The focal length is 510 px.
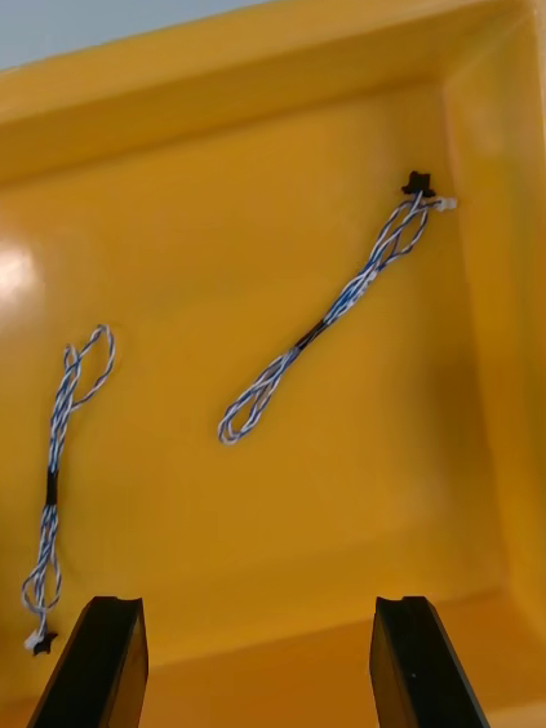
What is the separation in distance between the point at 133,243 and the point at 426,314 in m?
0.14

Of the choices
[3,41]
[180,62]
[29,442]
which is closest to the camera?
[180,62]

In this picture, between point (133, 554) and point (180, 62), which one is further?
point (133, 554)

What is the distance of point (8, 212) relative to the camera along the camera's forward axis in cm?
22.5

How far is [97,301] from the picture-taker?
0.24 meters

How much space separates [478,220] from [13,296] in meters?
0.21

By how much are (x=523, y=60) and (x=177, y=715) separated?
12.92 inches

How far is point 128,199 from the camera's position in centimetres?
22.7

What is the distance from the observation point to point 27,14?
210mm

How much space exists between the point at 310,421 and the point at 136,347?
93 millimetres

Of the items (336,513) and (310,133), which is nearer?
(310,133)

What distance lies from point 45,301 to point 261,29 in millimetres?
148

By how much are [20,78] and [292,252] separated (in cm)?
12.6

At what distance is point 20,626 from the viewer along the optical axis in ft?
0.90

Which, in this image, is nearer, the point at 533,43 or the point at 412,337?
the point at 533,43

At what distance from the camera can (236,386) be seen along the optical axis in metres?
0.25

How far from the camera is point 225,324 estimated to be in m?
0.24

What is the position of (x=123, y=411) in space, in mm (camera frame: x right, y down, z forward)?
(-74, 23, 249)

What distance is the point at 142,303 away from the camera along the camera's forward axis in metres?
0.24

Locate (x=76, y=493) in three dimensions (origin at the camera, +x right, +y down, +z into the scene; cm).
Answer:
(-10.0, 6.6, 25.8)

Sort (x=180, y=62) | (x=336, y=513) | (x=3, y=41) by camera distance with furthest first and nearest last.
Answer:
(x=336, y=513)
(x=3, y=41)
(x=180, y=62)

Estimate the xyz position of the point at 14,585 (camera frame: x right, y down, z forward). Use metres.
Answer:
(-0.139, 0.119, 0.268)

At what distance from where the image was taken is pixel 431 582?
28.4 cm
